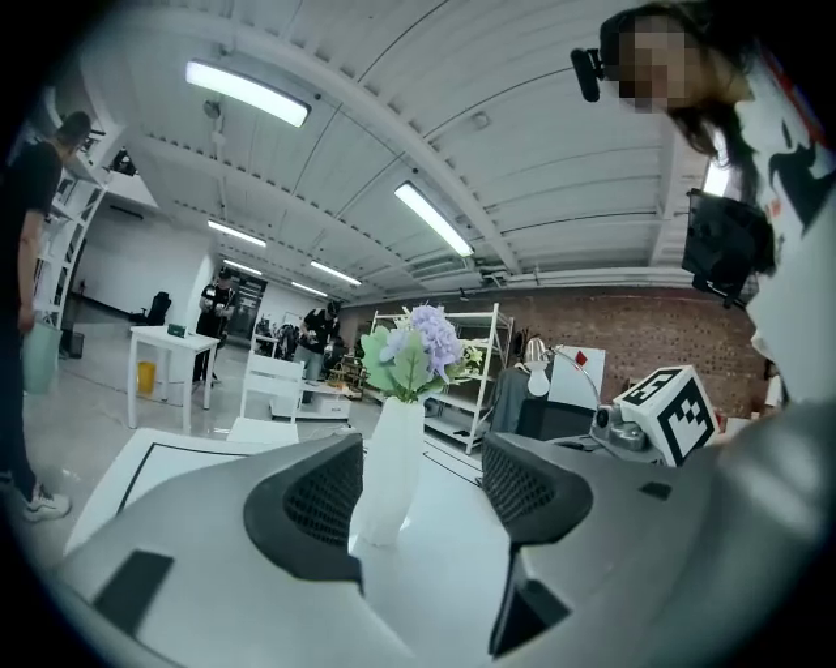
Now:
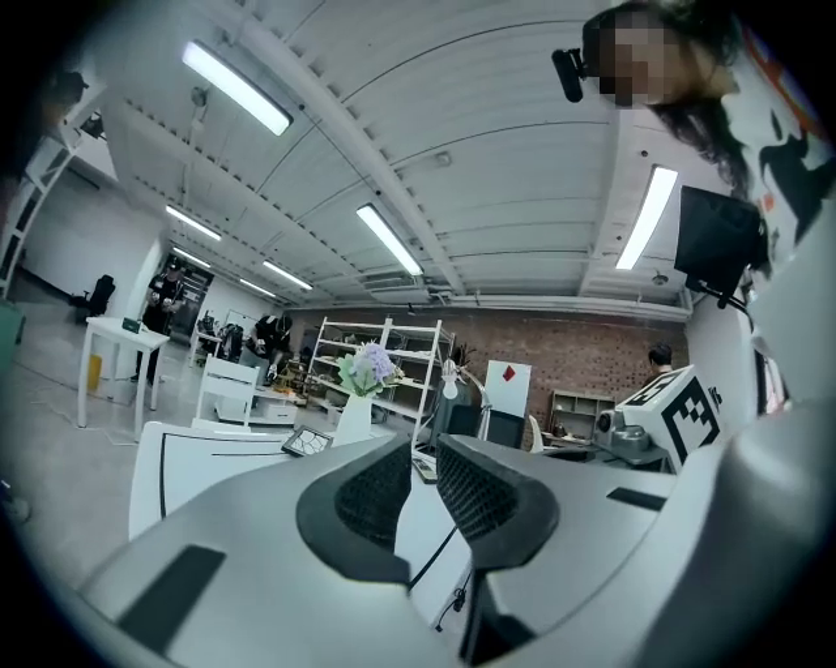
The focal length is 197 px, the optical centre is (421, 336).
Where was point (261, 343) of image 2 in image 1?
[312, 336]
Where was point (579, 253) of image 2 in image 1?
[647, 215]
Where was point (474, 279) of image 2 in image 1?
[531, 255]
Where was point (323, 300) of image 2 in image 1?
[373, 295]
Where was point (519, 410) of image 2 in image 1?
[591, 401]
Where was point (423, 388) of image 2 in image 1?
[482, 379]
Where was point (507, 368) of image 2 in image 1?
[578, 354]
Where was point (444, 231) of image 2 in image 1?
[493, 203]
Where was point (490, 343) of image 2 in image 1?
[554, 327]
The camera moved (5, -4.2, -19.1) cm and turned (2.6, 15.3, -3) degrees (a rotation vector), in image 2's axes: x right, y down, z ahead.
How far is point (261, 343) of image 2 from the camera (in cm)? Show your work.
Same point in image 1: (312, 336)
Lens distortion: too large to triangulate
Estimated depth: about 218.5 cm
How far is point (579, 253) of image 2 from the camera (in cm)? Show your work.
Same point in image 1: (647, 215)
Lens distortion: too large to triangulate
Estimated depth: about 193.1 cm
